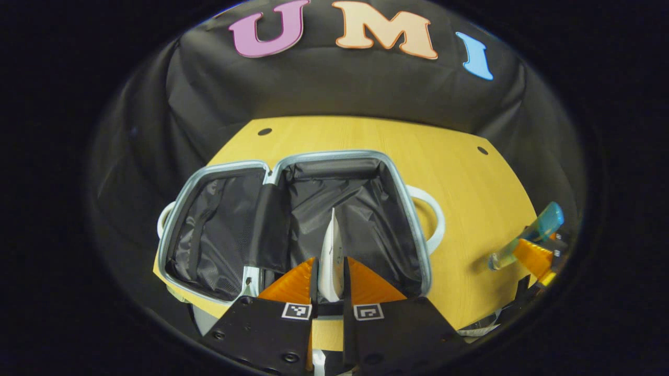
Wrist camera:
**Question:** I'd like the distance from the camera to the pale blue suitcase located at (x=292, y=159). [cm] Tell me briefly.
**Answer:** It's roughly 32.2 centimetres from the lens.

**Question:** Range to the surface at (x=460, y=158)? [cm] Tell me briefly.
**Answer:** The surface at (x=460, y=158) sits about 41.6 centimetres away.

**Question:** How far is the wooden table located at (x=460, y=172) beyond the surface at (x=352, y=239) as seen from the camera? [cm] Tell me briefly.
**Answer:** Looks like 10.4 centimetres.

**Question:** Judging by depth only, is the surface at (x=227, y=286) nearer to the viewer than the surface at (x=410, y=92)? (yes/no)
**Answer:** yes

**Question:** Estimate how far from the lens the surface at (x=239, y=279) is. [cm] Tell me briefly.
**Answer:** Estimated at 18.5 centimetres.

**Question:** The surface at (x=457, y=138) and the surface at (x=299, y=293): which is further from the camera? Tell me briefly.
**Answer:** The surface at (x=457, y=138).

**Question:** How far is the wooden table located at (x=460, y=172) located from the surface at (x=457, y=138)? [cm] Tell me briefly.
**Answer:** I get 25.7 centimetres.

